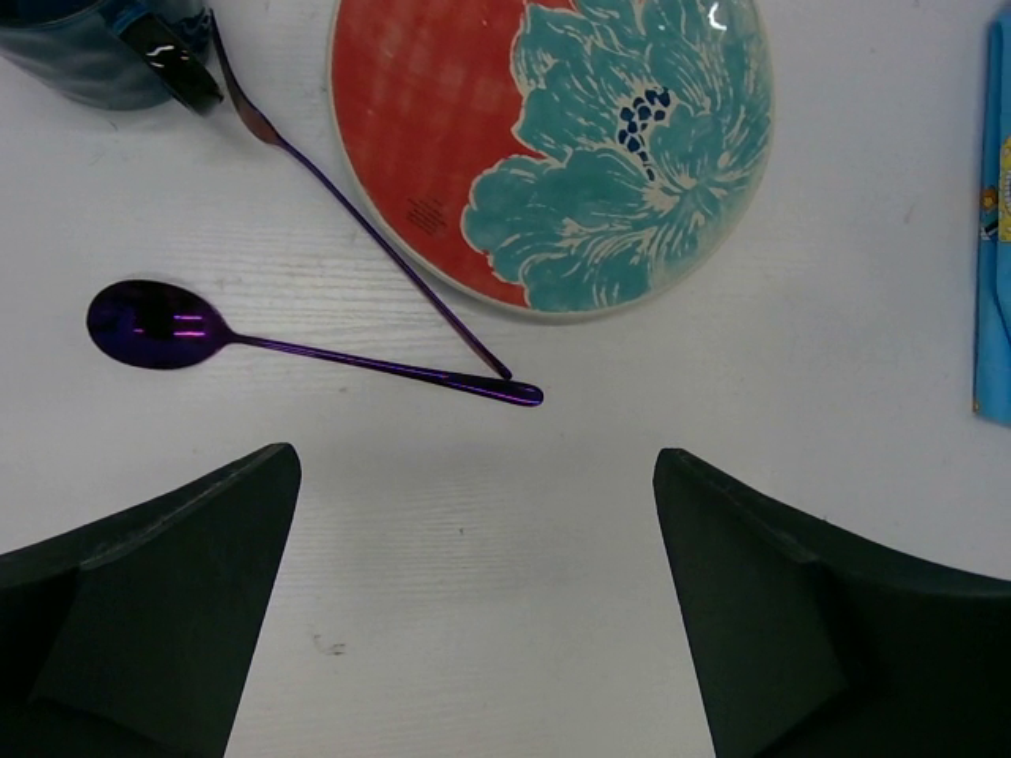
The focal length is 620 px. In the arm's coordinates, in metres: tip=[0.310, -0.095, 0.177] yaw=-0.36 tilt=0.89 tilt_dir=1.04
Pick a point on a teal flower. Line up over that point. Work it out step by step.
Teal flower: pixel (553, 142)
Going straight down, the gripper lands at: (421, 419)
Error right in the picture ~ 0.062 m
Error up in the picture ~ 0.136 m
Picture right, in the arm's axes = (cos(yaw), sin(yaw)) = (cos(-0.36), sin(-0.36)) = (0.936, -0.352)
Picture up, in the arm's axes = (-sin(yaw), cos(yaw)) = (0.352, 0.936)
Move = error right * picture right + error up * picture up = 0.062 * (0.936, -0.352) + 0.136 * (0.352, 0.936) = (0.106, 0.105) m
Goal = tip + move = (0.310, -0.095) + (0.106, 0.105) = (0.416, 0.010) m
Length of the move = sqrt(0.106**2 + 0.105**2) = 0.149 m
Already lined up (within 0.02 m)? 0.149 >= 0.02, so no
